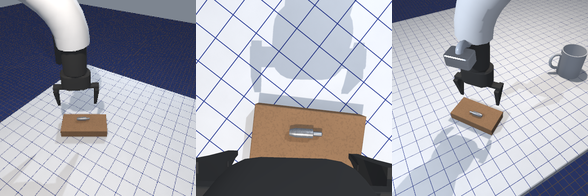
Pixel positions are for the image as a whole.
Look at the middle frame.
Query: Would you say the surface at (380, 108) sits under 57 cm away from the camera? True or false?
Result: True.
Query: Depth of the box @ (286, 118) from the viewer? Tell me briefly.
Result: 21.5 cm, roughly.
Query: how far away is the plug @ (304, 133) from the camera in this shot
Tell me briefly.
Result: The depth is 20.5 cm.
